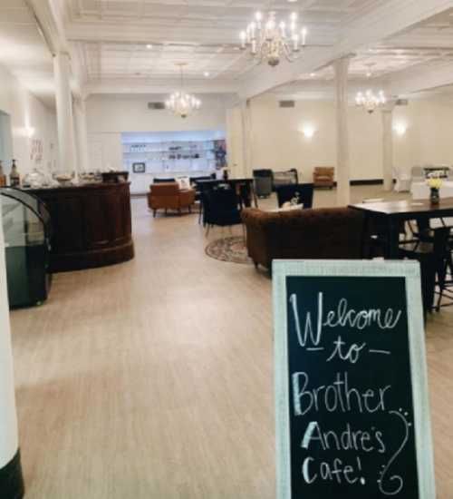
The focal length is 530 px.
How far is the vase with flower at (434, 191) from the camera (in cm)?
495.7
